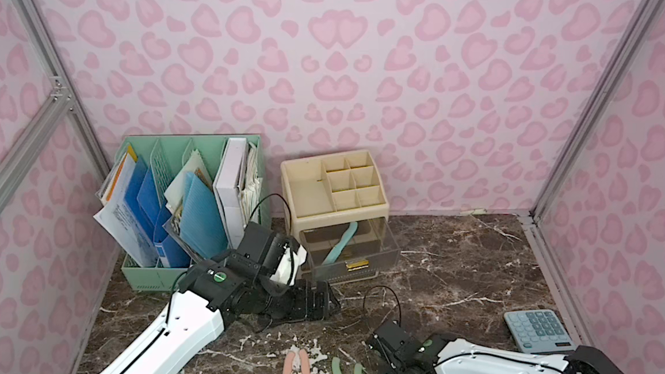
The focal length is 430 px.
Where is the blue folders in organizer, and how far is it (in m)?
(148, 214), 0.997 m
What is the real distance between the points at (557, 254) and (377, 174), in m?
0.63
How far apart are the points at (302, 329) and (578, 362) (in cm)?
61.3
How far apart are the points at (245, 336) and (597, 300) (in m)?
0.85
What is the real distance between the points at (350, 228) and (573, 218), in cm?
63.0
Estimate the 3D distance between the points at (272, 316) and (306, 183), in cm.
41.9
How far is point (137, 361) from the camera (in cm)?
46.2
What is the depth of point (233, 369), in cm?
94.0
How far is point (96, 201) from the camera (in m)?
0.93
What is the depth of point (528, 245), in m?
1.17
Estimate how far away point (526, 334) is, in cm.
96.5
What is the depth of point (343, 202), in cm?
93.2
